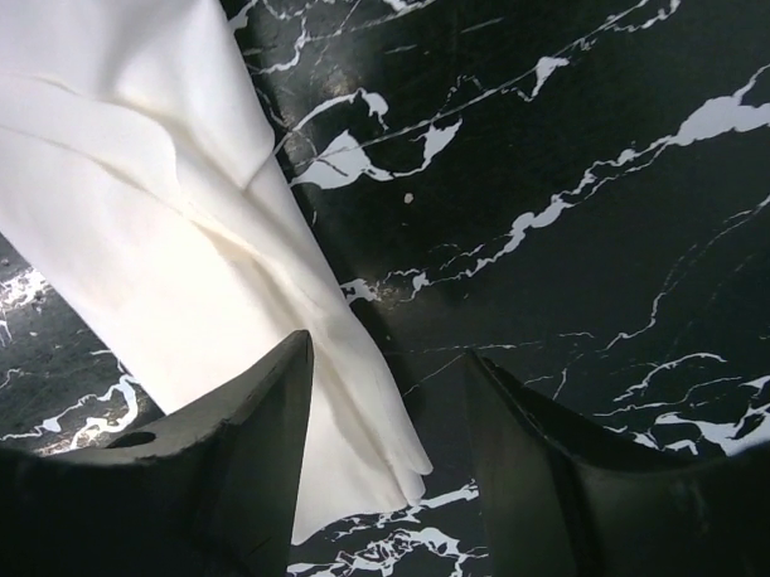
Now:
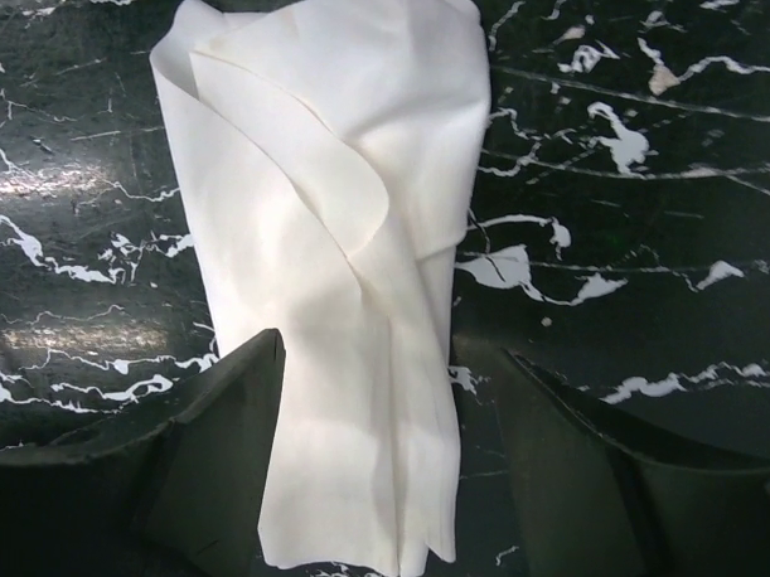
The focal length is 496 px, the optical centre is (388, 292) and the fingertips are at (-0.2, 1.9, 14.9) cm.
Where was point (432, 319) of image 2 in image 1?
[291, 243]
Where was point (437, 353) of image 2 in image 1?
[314, 277]
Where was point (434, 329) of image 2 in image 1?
[297, 253]
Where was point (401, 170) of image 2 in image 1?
[173, 105]
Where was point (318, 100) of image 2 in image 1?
[57, 70]
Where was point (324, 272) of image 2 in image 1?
[175, 237]
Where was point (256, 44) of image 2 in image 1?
out of view
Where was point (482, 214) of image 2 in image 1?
[293, 119]
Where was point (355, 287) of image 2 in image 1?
[205, 240]
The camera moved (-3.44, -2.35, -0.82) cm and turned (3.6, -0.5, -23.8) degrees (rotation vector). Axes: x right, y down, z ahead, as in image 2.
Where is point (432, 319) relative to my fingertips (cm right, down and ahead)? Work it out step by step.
Match in image 1: (291, 243)
Lens distortion: small
Without the rotation = (291, 243) rotated by (-3.6, 0.5, 23.8) degrees = (317, 240)
Shift in x = 317 - 432 = -115 px
Pixels from centre = 317 - 388 = -71 px
Depth = (focal length * move right - pixels from centre * move ahead) / shift = (496 * (-3.44) - (-71) * (-0.82)) / (-115) = (-1706.24 - 58.22) / (-115) = -1764.46 / (-115) = 15.3 cm
Right of the camera = (x - centre x) * depth / focal length = (432 - 388) * 15.3 / 496 = 1.4 cm
Down from the camera = (y - centre y) * depth / focal length = (319 - 292) * 15.3 / 496 = 0.8 cm
Offset = (right, down, depth) - fingertips = (1.4, 0.8, 15.3) - (-0.2, 1.9, 14.9) = (1.6, -1.1, 0.4) cm
Between the fingers? maybe
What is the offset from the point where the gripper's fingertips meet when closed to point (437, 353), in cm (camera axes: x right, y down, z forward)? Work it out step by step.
Match in image 1: (314, 277)
Lens distortion: small
Without the rotation = (314, 277) rotated by (-3.6, 0.5, 23.8) degrees = (324, 280)
Shift in x = 324 - 437 = -113 px
Pixels from centre = 324 - 388 = -64 px
Depth = (focal length * move right - pixels from centre * move ahead) / shift = (496 * (-3.44) - (-64) * (-0.82)) / (-113) = (-1706.24 - 52.48) / (-113) = -1758.72 / (-113) = 15.6 cm
Right of the camera = (x - centre x) * depth / focal length = (437 - 388) * 15.6 / 496 = 1.5 cm
Down from the camera = (y - centre y) * depth / focal length = (353 - 292) * 15.6 / 496 = 1.9 cm
Offset = (right, down, depth) - fingertips = (1.5, 1.9, 15.6) - (-0.2, 1.9, 14.9) = (1.7, 0.0, 0.7) cm
Between the fingers? yes
